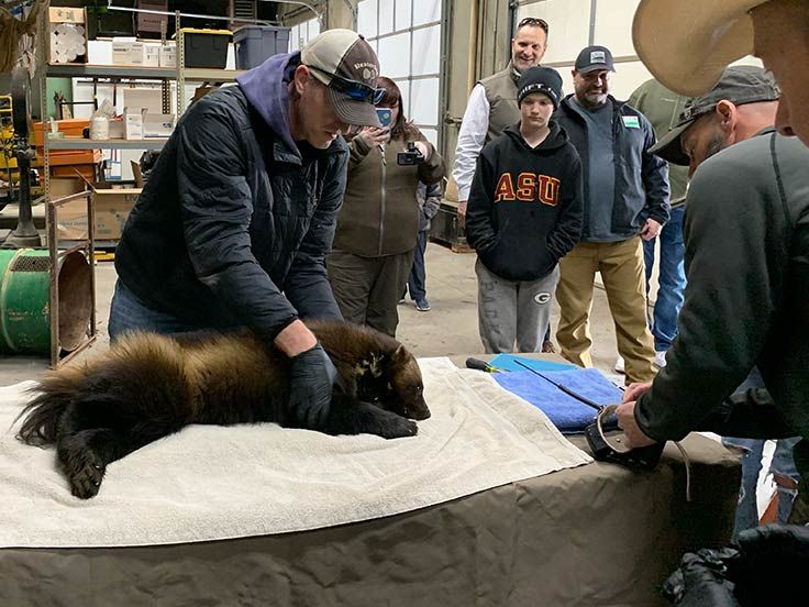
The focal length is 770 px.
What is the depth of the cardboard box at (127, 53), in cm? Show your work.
Edge pixels: (112, 52), (143, 52)
True size ≈ 33.6 cm
Size in pixels = 143 - 112 = 31 px
Distance = focal length · true size / size in pixels = 770 · 33.6 / 31 = 834.6 cm
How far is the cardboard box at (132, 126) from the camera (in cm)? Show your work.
Edge pixels: (133, 108), (134, 140)
True size ≈ 32.6 cm
Size in pixels = √((134 - 133)² + (140 - 108)²) = 32 px
Distance = focal length · true size / size in pixels = 770 · 32.6 / 32 = 784.4 cm
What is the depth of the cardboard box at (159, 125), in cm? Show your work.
Edge pixels: (143, 125), (174, 125)
True size ≈ 33.8 cm
Size in pixels = 174 - 143 = 31 px
Distance = focal length · true size / size in pixels = 770 · 33.8 / 31 = 839.5 cm
